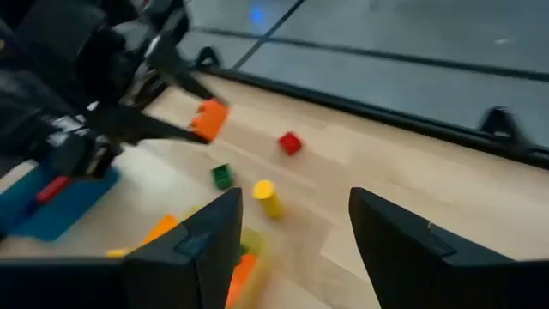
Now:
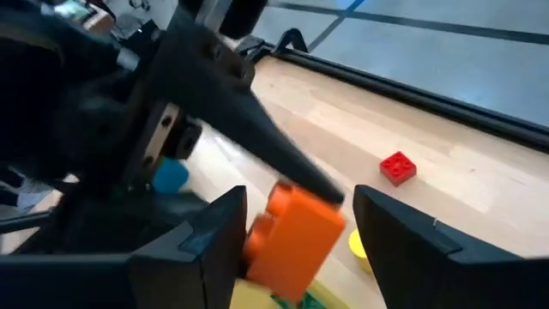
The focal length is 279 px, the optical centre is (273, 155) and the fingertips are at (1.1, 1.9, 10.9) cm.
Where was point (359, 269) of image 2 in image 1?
[264, 216]
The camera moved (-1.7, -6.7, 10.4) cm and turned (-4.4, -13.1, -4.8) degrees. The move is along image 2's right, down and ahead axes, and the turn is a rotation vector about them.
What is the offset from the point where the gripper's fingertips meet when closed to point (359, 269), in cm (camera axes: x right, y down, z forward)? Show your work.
Match in image 1: (264, 216)
Lens distortion: small
Without the rotation = (264, 216) rotated by (4.4, 13.1, 4.8) degrees = (324, 196)
Disparity in y = 196 - 269 = -73 px
Pixels from centre = 196 - 155 = 41 px
Depth = (focal length × move down - pixels from centre × move ahead) / disparity = (279 × (-6.7) - 41 × 10.4) / (-73) = (-1869.3 - 426.4) / (-73) = -2295.7 / (-73) = 31.4 cm
Right of the camera ≈ 9.8 cm
Down from the camera ≈ 13.0 cm
Offset = (right, down, depth) - fingertips = (9.8, 13.0, 31.4) - (1.1, 1.9, 10.9) = (8.7, 11.1, 20.5) cm
Would closing now pinch that exact spot? no
